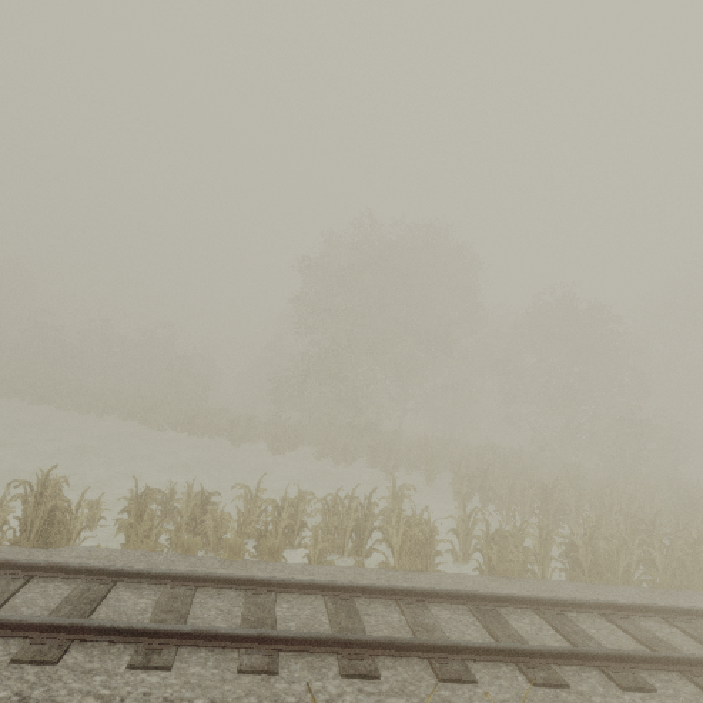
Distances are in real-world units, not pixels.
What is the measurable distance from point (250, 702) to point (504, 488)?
1321 cm

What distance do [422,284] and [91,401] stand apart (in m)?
23.3

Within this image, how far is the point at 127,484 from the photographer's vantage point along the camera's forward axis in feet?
53.3

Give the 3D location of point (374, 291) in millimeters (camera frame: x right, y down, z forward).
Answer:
(1414, -3900, 29747)

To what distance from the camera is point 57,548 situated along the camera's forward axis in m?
8.22

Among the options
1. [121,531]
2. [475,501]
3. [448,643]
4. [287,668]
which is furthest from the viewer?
[475,501]

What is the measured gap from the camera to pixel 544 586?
965cm

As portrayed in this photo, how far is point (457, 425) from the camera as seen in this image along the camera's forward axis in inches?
1374

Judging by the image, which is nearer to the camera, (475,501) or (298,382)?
(475,501)

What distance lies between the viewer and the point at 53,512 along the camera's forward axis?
935cm

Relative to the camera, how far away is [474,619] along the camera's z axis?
7482 mm

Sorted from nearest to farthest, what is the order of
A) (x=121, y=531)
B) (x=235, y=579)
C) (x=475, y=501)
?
1. (x=235, y=579)
2. (x=121, y=531)
3. (x=475, y=501)

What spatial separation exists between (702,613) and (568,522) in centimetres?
769

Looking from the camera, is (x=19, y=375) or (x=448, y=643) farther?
(x=19, y=375)

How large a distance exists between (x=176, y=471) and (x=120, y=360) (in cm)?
2801

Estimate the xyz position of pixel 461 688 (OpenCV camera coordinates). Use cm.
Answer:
(131, 406, 570)

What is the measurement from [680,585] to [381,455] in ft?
42.6

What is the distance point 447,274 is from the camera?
30.3 metres

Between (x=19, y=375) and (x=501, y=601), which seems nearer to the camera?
(x=501, y=601)
